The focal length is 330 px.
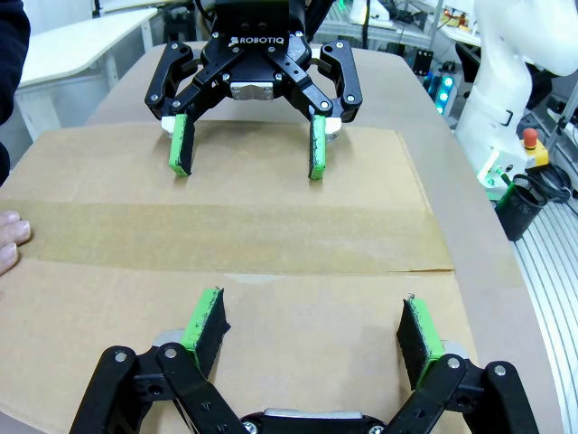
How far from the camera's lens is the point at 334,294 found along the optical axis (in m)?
0.166

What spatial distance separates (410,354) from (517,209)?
50.8 cm

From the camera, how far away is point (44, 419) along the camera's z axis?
106 millimetres

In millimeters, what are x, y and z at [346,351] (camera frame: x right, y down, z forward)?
(27, 62, 147)

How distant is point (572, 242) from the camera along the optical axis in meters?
0.512

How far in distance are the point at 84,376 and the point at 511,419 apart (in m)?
0.176

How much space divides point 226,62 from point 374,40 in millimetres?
1436

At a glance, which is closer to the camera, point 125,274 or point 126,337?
point 126,337

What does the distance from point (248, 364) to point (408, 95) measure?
21.60 inches

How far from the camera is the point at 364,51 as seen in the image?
2.195 feet

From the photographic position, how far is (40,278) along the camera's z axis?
0.521 feet

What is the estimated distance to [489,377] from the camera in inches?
3.21

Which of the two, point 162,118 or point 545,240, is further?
point 545,240

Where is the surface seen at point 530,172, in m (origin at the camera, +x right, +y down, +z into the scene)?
(0.575, -0.118, 0.626)

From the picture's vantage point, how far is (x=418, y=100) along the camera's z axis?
0.528 m

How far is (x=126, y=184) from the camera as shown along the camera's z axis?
0.215 m

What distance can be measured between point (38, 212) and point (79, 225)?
47 millimetres

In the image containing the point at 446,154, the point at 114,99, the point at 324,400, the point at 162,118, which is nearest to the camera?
the point at 324,400

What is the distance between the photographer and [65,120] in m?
1.453

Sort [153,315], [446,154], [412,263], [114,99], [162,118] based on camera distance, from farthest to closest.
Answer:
[114,99], [446,154], [162,118], [412,263], [153,315]

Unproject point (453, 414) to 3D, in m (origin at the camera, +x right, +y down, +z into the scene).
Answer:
(0.075, 0.088, 0.118)

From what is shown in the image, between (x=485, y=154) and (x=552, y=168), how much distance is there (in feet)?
0.992
